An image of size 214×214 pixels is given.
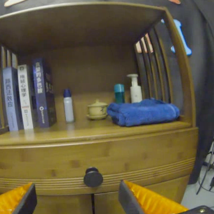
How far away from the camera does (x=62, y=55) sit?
65.9cm

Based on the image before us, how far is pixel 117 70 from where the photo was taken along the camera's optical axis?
2.300 ft

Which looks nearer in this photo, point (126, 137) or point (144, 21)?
point (126, 137)

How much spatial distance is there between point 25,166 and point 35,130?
6.64 inches

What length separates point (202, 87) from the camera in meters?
0.887

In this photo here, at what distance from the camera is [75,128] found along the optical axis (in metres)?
0.447

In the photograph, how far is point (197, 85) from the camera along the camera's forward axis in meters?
0.878

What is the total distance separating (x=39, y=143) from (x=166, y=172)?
0.314m

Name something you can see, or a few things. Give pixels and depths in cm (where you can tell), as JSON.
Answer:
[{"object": "countertop", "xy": [55, 134]}, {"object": "round dark knob", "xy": [92, 177], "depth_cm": 28.3}, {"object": "drawer", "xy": [35, 162], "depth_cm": 29.1}, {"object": "folded blue towel", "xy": [143, 111], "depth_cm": 40.4}]

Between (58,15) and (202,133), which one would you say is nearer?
(58,15)

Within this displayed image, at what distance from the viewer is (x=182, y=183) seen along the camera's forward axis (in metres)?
0.361

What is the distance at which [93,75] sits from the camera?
68.2 cm

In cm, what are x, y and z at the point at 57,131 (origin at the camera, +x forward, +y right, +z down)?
(40.7, -13.2, 7.5)

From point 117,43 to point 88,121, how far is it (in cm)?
42.5

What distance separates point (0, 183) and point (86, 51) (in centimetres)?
66.1

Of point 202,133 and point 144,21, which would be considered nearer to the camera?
point 144,21

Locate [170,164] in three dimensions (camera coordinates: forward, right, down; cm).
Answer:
(34.8, 16.2, 15.3)

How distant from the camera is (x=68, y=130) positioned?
16.35 inches
